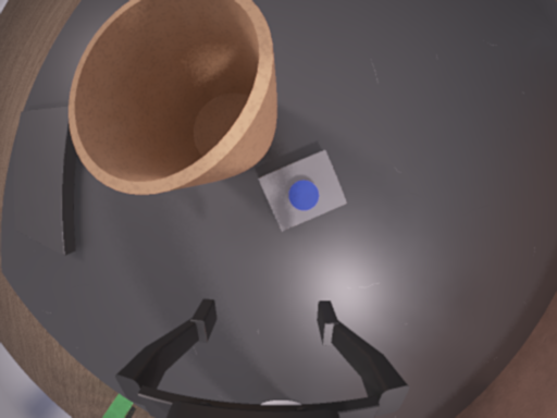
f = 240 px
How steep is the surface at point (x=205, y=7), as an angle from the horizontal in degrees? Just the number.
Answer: 90
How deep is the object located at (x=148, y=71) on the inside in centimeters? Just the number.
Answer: 14.8
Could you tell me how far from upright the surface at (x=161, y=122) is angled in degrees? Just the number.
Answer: 3
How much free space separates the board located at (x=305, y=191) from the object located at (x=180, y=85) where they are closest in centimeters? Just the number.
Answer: 1.2
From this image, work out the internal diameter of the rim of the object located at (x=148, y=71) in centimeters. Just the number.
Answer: 8.9
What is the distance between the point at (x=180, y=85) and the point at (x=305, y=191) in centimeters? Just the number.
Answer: 13.8
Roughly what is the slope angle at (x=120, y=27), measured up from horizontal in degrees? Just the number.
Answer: 90
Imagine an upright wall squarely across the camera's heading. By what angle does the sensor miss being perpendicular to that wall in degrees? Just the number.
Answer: 9
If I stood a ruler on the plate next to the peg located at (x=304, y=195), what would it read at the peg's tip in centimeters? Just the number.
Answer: 0.8
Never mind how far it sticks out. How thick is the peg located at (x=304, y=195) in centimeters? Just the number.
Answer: 2.6
